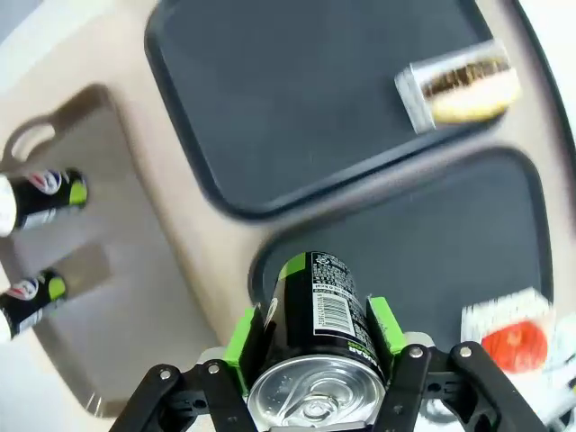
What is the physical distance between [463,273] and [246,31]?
32.5cm

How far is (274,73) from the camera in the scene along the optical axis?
0.278 m

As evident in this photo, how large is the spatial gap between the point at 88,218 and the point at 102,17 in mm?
210

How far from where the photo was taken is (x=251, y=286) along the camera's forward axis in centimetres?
31.6

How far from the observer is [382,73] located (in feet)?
0.928

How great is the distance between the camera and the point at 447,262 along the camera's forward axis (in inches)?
12.05

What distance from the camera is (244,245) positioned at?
0.308 meters

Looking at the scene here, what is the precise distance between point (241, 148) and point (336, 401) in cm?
23.5

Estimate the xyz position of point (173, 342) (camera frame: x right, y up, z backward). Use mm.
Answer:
(-117, -129, -324)

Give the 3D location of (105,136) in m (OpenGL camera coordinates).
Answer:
(-0.173, 0.085, -0.282)

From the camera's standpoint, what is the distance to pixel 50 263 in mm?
300

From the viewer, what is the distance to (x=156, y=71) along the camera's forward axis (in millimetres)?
265

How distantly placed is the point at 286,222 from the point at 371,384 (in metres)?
0.214

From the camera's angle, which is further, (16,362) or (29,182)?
(16,362)

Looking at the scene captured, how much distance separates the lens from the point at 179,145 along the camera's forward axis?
0.284m

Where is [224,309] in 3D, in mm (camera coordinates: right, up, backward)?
(-57, -87, -319)

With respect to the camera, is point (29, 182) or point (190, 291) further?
point (190, 291)

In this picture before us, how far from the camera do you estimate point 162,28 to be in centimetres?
25.8

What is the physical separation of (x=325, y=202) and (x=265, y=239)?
0.220ft

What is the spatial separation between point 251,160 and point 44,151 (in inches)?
8.86
